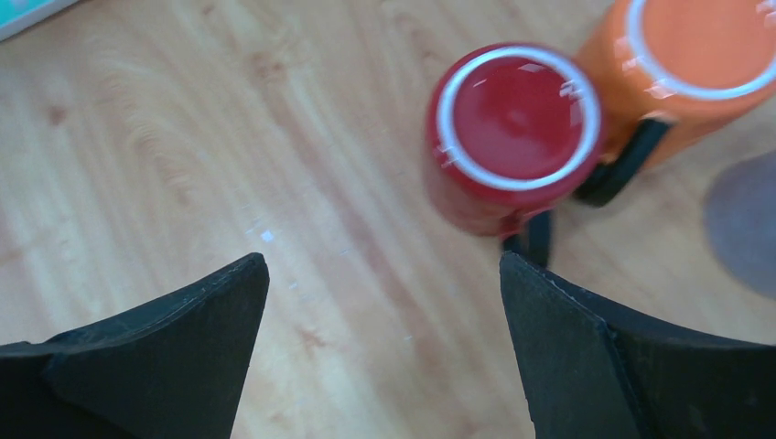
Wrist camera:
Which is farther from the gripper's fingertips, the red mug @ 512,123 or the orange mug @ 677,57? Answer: the orange mug
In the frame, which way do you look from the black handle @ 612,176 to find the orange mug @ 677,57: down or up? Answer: up
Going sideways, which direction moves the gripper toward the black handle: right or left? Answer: right
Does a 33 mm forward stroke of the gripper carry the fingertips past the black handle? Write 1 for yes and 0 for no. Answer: 0
